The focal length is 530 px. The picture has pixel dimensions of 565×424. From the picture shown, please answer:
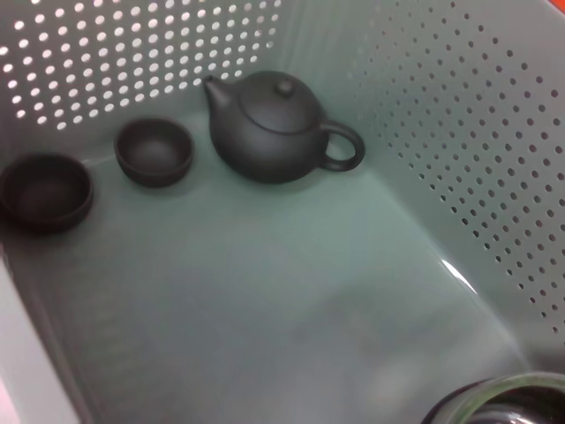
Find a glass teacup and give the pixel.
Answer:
[493, 402]

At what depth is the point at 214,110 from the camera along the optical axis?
0.332 meters

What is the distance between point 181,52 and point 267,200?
0.342ft

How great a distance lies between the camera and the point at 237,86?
33.1 cm

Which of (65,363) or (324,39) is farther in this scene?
(324,39)

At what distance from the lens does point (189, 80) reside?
1.108 feet

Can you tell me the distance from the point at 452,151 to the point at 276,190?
113mm

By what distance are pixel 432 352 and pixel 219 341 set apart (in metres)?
0.124

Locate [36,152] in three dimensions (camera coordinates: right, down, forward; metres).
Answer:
(-0.142, -0.035, 0.306)

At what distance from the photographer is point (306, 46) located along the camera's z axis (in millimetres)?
354

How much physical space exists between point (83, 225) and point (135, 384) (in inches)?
3.83

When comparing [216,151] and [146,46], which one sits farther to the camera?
[216,151]

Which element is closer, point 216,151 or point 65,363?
point 65,363

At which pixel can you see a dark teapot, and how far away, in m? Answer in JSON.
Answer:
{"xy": [269, 128], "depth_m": 0.319}

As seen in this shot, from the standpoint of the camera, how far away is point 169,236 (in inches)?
12.53

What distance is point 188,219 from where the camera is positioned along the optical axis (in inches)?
12.87

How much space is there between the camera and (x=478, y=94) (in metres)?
0.286

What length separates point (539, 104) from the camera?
0.263 meters

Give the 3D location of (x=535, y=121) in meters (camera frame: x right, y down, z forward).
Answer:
(0.123, -0.046, 0.269)
